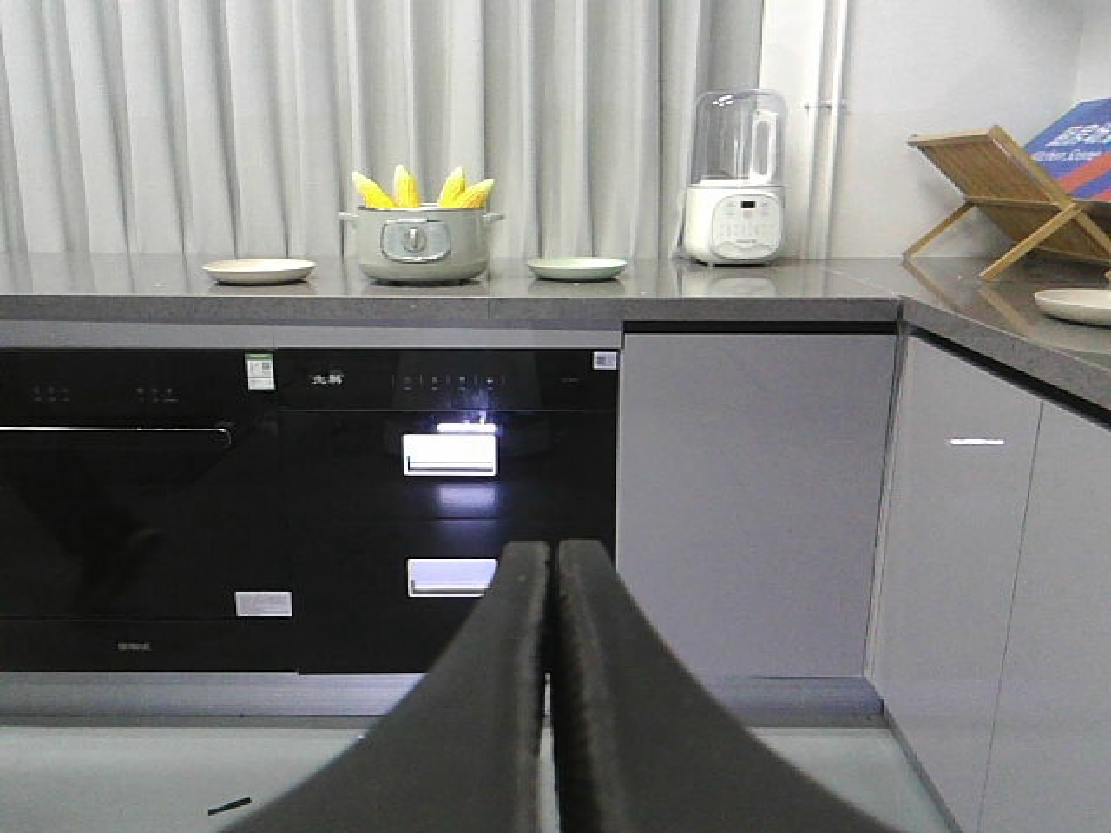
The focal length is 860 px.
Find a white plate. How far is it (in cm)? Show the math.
Position in the image: (249, 269)
Edges: (207, 271), (309, 271)
Size in pixels = 309 - 207 = 102 px
True size ~ 17.6 cm
Depth = focal length * true size / size in pixels = 860 * 17.6 / 102 = 148.4 cm
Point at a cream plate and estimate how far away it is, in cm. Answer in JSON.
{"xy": [1073, 304], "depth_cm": 114.3}
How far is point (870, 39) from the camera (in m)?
1.944
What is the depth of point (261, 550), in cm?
156.8
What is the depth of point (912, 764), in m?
1.526
